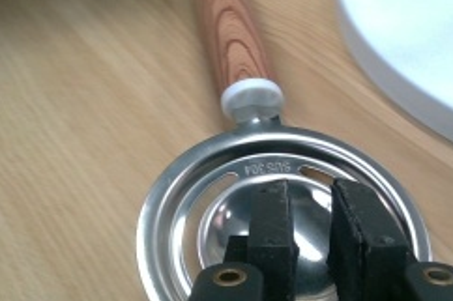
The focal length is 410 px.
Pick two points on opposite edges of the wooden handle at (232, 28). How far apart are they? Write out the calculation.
Actual size ~ 1.9 cm
Edge pixels: (205, 36), (254, 23)
Size in pixels = sqrt((254 - 205)**2 + (36 - 23)**2) = 51 px
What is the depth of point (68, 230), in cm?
12.2
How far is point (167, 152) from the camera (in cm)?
13.6
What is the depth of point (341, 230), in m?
0.089
